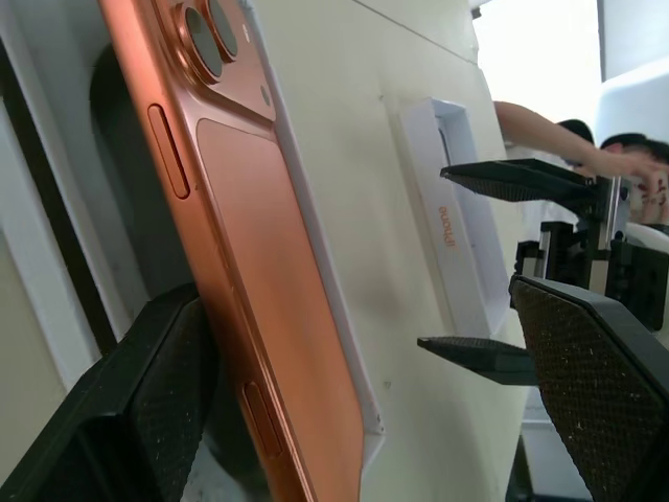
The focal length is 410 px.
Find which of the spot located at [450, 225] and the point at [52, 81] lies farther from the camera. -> The spot located at [450, 225]
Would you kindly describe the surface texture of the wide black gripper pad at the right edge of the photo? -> It has a fine, bumpy grid-like texture.
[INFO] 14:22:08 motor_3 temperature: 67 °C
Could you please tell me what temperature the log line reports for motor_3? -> 67 °C
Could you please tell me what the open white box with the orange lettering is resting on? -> A pale tabletop
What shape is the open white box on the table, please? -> It is a long, shallow rectangle.
